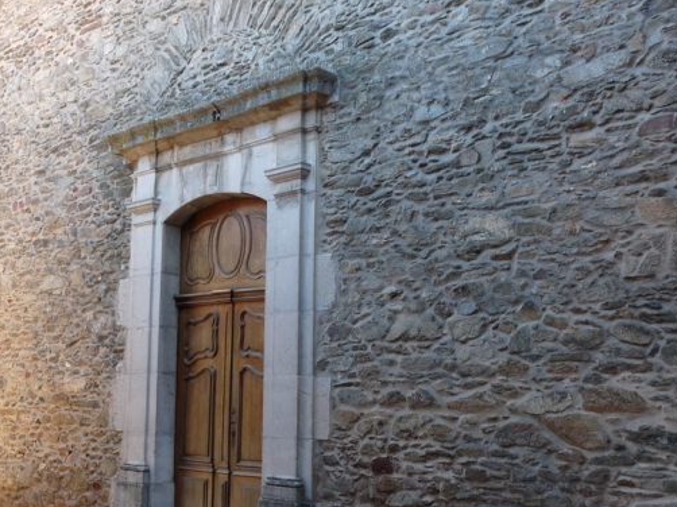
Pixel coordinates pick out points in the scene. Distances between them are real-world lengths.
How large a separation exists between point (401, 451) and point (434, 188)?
1571 millimetres

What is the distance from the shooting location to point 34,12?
27.4ft

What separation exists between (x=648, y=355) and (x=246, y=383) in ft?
10.0

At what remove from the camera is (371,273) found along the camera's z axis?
503cm

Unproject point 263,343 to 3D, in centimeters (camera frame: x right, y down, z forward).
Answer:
(-54, 65, 579)

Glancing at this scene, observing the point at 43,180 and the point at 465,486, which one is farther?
the point at 43,180

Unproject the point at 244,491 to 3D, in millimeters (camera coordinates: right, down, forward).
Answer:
(-676, 1720, 5785)

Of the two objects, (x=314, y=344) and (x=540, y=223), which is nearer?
(x=540, y=223)

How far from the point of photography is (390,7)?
17.2 feet

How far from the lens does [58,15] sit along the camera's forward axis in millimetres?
8056

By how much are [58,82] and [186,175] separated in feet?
7.71

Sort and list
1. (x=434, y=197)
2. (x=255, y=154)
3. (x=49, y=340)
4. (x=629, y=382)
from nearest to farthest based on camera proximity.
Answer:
1. (x=629, y=382)
2. (x=434, y=197)
3. (x=255, y=154)
4. (x=49, y=340)

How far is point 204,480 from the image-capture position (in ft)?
20.0

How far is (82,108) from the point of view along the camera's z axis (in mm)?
7593

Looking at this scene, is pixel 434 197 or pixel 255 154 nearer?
pixel 434 197

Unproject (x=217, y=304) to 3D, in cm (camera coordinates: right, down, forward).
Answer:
(-93, 39, 627)

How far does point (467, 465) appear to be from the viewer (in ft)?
14.4

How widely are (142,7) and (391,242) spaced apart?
3.64 metres

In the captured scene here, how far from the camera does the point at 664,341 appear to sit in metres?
3.78

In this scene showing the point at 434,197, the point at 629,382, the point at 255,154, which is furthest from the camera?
the point at 255,154

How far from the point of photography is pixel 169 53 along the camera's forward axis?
269 inches

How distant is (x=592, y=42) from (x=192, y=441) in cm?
414

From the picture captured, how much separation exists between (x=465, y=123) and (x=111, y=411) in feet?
12.8
